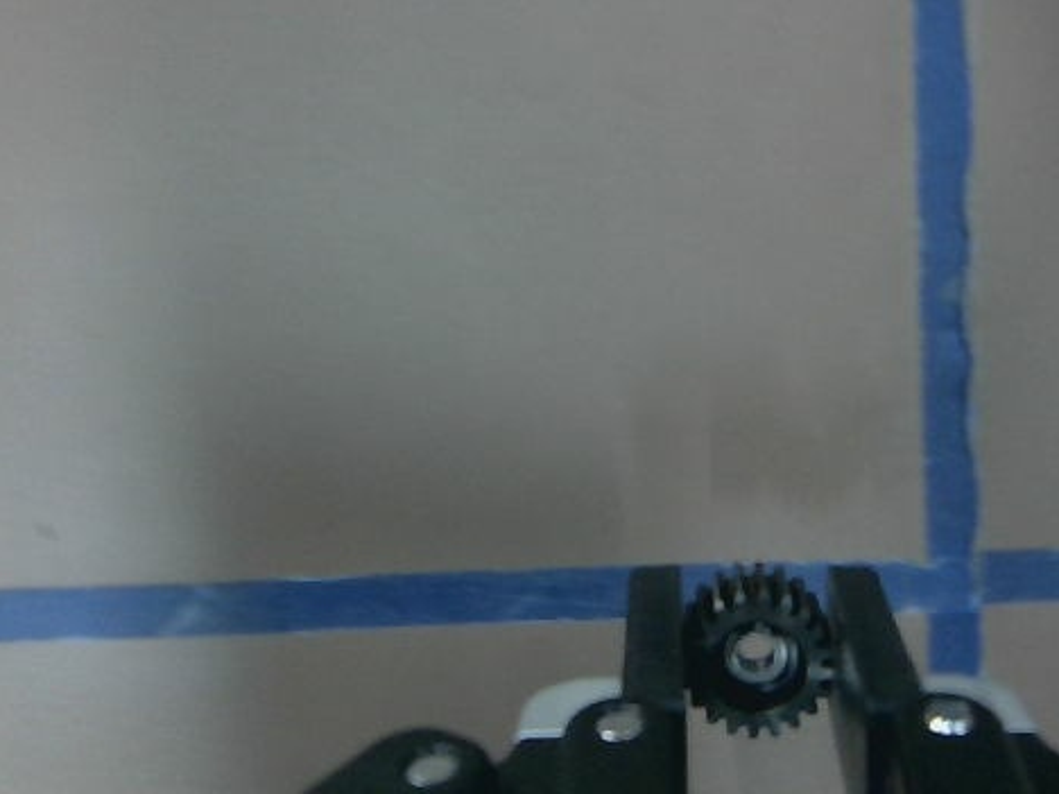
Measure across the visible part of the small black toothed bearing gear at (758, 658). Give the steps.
True size ≈ 2.2 cm
Opposite edges: (750, 571), (766, 729)
Size in the image = sqrt((766 - 750)^2 + (729 - 571)^2) = 159 px
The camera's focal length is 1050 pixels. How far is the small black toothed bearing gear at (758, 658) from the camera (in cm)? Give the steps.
Distance = focal length * true size / size in the image = 1050 * 2.2 / 159 = 14.5 cm
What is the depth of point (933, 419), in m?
0.188
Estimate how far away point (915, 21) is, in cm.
18.1
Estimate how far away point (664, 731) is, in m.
0.111
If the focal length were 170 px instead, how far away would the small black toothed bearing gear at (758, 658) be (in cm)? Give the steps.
Distance = focal length * true size / size in the image = 170 * 2.2 / 159 = 2.4 cm
